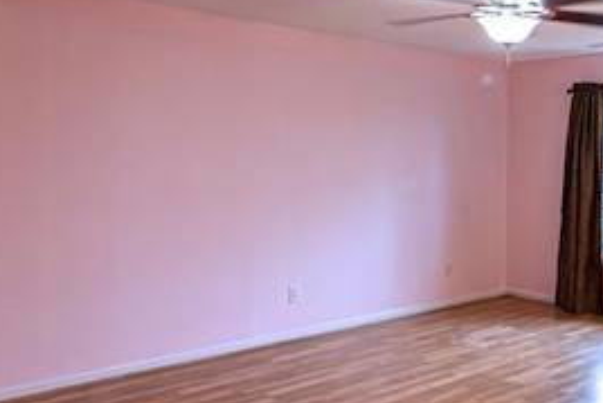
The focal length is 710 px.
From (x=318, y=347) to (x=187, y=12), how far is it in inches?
102

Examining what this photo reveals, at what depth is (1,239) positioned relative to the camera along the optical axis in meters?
4.61

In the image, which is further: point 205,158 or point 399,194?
point 399,194

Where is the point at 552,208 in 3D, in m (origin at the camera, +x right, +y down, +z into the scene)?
(2.50, 0.07, 6.72)

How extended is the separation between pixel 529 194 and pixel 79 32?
4376mm

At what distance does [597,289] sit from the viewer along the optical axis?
20.3 feet

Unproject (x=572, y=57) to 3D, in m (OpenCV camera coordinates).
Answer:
(2.59, -1.38, 6.40)

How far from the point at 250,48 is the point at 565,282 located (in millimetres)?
3546

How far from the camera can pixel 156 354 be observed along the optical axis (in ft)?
16.9

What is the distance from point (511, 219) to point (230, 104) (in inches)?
132

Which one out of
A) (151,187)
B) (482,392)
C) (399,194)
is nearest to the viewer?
(482,392)

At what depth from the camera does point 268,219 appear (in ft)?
18.3

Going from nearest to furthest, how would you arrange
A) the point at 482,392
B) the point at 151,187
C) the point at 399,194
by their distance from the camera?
the point at 482,392 → the point at 151,187 → the point at 399,194

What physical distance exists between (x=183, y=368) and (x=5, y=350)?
108 cm

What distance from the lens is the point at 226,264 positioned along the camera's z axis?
17.8 ft

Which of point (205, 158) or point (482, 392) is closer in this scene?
point (482, 392)

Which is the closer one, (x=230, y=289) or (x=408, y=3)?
(x=408, y=3)

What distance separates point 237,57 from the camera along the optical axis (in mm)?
5384

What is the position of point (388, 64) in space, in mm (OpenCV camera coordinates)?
(779, -1205, 6186)

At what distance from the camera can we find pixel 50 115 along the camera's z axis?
473 cm

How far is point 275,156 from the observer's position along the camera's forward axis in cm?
560

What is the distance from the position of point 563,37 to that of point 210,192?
298 cm

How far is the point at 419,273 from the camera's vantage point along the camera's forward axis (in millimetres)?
6540
